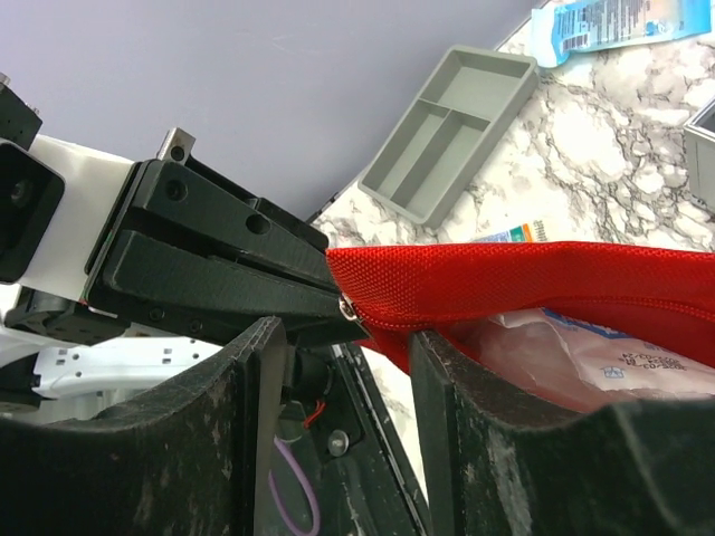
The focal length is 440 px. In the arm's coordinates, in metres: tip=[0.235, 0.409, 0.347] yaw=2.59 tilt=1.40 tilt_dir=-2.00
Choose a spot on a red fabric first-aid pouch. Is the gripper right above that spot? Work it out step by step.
Red fabric first-aid pouch: pixel (649, 293)
Spot straight below the gripper: (573, 433)
Offset right in the picture: about 0.089 m
Offset up in the picture: about 0.001 m
Picture right, in the arm's axes = (cos(yaw), sin(yaw)) = (cos(2.59), sin(2.59)) = (-0.852, 0.524)
Picture up, in the arm's axes = (-sin(yaw), cos(yaw)) = (-0.524, -0.852)
Move = offset right * picture right + offset up * picture up = 0.089 * (-0.852, 0.524) + 0.001 * (-0.524, -0.852) = (-0.076, 0.046) m
Target = tip + move = (0.235, 0.409) + (-0.076, 0.046) = (0.159, 0.455) m
Distance to move = sqrt((-0.076)^2 + 0.046^2) = 0.089 m
Lined up (within 0.02 m)? 0.089 >= 0.02, so no
